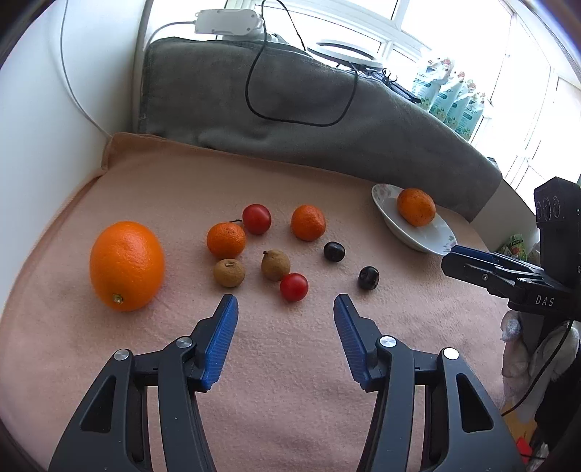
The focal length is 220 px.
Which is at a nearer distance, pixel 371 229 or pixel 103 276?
pixel 103 276

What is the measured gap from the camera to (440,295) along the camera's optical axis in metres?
0.24

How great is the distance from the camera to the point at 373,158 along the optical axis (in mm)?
339

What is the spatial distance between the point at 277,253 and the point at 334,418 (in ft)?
0.49

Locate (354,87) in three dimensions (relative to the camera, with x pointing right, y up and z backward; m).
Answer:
(0.104, 0.236, -0.270)

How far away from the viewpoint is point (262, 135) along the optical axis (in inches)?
12.53

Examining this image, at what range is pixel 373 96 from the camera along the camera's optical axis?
0.917ft

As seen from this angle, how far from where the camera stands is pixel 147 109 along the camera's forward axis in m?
0.27

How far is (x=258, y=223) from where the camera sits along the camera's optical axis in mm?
231

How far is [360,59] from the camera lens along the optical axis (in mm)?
422

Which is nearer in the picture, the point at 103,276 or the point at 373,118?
the point at 103,276

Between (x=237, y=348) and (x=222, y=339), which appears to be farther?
(x=237, y=348)

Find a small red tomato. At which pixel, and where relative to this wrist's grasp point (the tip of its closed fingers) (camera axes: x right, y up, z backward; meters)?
(293, 287), offset (0.007, -0.004, -0.053)

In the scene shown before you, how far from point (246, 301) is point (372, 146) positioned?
12.00 inches

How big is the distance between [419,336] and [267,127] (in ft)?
1.13

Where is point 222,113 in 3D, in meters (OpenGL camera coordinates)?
(-0.100, 0.199, -0.297)

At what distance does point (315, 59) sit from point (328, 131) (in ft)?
0.39

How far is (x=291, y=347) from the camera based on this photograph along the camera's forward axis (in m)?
0.16
